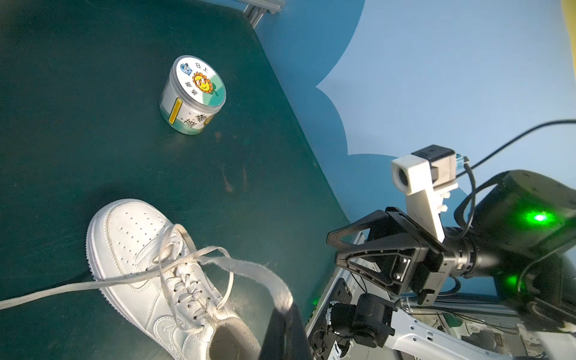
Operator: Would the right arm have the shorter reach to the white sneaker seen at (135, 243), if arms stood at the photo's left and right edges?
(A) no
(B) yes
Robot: A
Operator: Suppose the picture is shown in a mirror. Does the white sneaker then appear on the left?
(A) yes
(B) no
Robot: B
